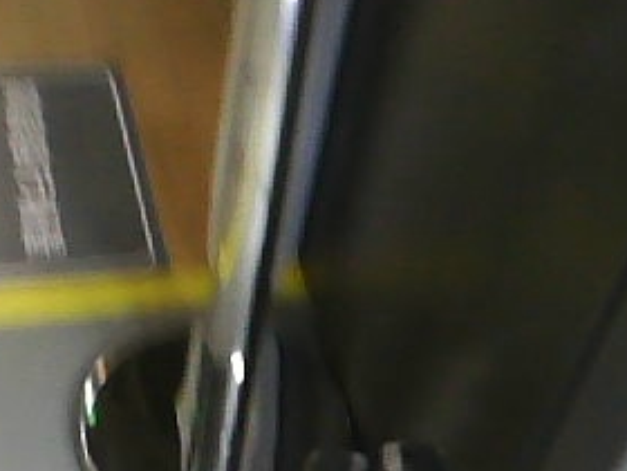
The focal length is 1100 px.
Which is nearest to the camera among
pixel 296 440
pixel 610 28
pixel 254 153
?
pixel 610 28

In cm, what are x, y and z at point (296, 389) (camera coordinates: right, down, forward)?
(-2.1, 18.1, 130.4)

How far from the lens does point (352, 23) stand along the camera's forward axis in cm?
120.0

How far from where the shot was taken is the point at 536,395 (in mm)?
857

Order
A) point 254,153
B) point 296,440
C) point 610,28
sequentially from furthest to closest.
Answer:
point 296,440
point 254,153
point 610,28

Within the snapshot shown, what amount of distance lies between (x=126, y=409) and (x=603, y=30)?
0.733m

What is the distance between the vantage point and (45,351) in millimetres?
1335

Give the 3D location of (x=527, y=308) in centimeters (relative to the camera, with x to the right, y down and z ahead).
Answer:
(16.8, 5.8, 86.5)

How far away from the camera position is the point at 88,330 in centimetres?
136.2

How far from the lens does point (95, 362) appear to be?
130.3 centimetres

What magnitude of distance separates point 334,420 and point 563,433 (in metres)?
0.491

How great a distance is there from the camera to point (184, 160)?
160.4 centimetres

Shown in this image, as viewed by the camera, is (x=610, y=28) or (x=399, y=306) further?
(x=399, y=306)

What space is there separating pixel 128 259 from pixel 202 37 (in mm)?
514

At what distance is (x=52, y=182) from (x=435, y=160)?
2.293 feet

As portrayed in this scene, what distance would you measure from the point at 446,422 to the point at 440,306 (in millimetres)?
109

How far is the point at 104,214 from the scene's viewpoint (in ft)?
4.938

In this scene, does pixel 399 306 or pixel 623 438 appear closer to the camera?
pixel 623 438

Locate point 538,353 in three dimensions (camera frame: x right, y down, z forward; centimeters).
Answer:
(17.4, 9.1, 84.8)

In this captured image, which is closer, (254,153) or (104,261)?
(254,153)

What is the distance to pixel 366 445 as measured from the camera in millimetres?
1245

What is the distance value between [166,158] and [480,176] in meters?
0.764

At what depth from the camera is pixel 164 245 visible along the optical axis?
1.481m
